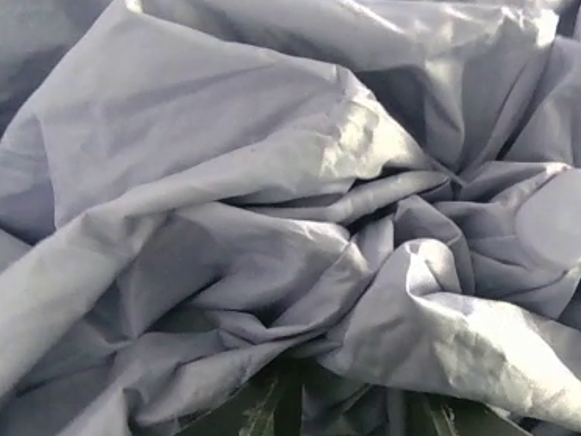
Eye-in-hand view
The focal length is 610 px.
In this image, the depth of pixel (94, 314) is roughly 126 millimetres.
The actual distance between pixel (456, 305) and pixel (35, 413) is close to 88 millimetres.
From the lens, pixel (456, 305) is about 103 millimetres away.
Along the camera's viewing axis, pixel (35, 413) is 126 millimetres out.
